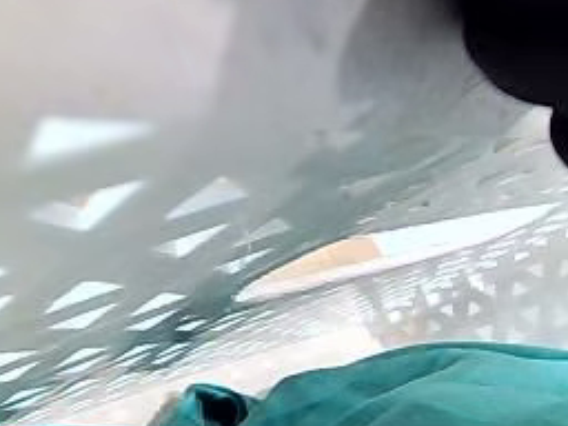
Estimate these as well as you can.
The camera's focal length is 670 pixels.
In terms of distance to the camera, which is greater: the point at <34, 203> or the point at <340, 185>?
the point at <340, 185>
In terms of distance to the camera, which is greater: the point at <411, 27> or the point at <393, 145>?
the point at <393, 145>
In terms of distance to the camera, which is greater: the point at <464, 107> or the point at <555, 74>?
the point at <464, 107>
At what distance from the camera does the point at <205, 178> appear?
3 in
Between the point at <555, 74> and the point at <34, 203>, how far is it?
2 in
